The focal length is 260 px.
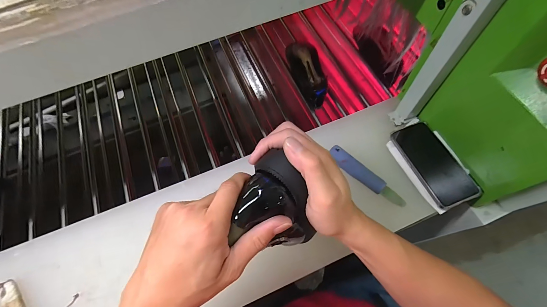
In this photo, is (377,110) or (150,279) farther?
(377,110)

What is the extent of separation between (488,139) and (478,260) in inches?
40.66

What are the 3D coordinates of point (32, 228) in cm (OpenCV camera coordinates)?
(-48.9, 15.3, 53.0)

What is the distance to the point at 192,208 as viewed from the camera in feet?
0.745

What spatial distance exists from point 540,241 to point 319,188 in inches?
52.16

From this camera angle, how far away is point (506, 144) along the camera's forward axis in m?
0.353

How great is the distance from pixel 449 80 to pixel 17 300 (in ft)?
2.537

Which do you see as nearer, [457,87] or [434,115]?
[457,87]

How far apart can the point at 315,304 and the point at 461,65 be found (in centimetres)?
47.2

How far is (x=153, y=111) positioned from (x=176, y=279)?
77.4 centimetres

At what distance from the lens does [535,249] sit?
100.5 centimetres

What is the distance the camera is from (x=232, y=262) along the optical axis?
232 millimetres

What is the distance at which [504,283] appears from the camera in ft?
3.434

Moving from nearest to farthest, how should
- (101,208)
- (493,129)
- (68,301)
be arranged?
1. (493,129)
2. (68,301)
3. (101,208)

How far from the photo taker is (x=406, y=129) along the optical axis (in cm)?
52.2

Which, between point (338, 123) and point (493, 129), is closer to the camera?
point (493, 129)

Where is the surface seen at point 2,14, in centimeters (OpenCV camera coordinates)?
(-22.5, -11.5, 21.9)

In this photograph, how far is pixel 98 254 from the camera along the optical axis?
0.446 meters

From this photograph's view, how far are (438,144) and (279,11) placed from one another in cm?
37.4

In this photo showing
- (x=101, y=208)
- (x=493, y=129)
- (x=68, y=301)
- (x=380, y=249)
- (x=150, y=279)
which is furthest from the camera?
(x=101, y=208)

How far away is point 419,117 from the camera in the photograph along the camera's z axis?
1.653 feet

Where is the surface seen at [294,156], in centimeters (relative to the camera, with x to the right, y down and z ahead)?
(2.1, 0.3, 24.6)

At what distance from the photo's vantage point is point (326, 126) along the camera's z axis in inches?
21.93
